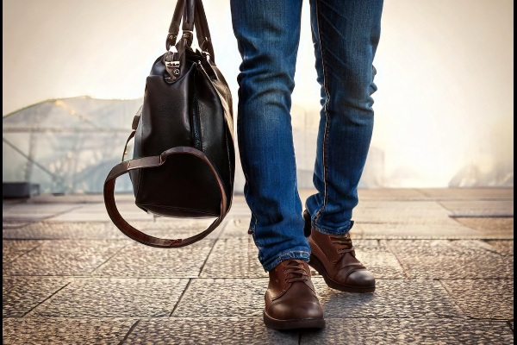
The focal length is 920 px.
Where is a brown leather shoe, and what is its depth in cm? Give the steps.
Pixel: (338, 261)
Edges: (303, 212), (365, 291)
Apparent span = √((365 - 303)² + (291 - 212)²) = 100 px
Physical span ≈ 21.5 cm
Depth = focal length × physical span / apparent span = 920 × 21.5 / 100 = 197.8 cm
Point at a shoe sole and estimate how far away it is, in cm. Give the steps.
Pixel: (334, 283)
Edges: (308, 263), (372, 291)
Apparent span = √((372 - 308)² + (291 - 263)²) = 70 px
Physical span ≈ 15.2 cm
Depth = focal length × physical span / apparent span = 920 × 15.2 / 70 = 199.8 cm
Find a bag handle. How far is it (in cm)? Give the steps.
Pixel: (150, 165)
Edges: (103, 193), (227, 202)
Apparent span = √((227 - 103)² + (202 - 193)²) = 124 px
Physical span ≈ 22.9 cm
Depth = focal length × physical span / apparent span = 920 × 22.9 / 124 = 169.9 cm
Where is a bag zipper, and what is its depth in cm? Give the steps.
Pixel: (196, 122)
Edges: (194, 88), (198, 149)
Apparent span = √((198 - 194)² + (149 - 88)²) = 61 px
Physical span ≈ 11.2 cm
Depth = focal length × physical span / apparent span = 920 × 11.2 / 61 = 168.9 cm
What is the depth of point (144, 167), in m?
1.673
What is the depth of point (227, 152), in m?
1.713
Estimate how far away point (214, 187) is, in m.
1.694
